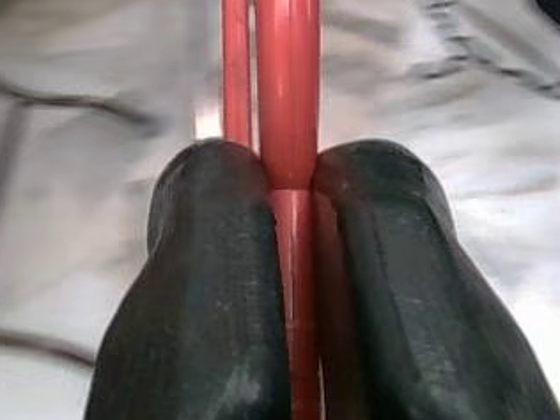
Operator: What's the distance to the spot at pixel 371,314 from the camera position in centimetres?
Robot: About 6.7 centimetres.
Operator: distance from camera to the spot at pixel 481,52 in centimetres?
Robot: About 123.5 centimetres.
Operator: I want to know how far the spot at pixel 284,394 is from the camera. [centimetres]
Robot: About 6.3 centimetres.
Operator: I'm trying to figure out if the spot at pixel 436,140 or the spot at pixel 174,178 is closer to the camera. Which?
Robot: The spot at pixel 174,178.
Operator: Please give distance of the spot at pixel 174,178 from the spot at pixel 371,314. [centimetres]
Robot: About 3.4 centimetres.
Operator: For the log: distance between the spot at pixel 323,328 and the spot at pixel 481,52 in centimetres?
Robot: About 122.8 centimetres.
Operator: Please report the distance between the lens and the spot at pixel 369,264. [centimetres]
Robot: About 7.0 centimetres.
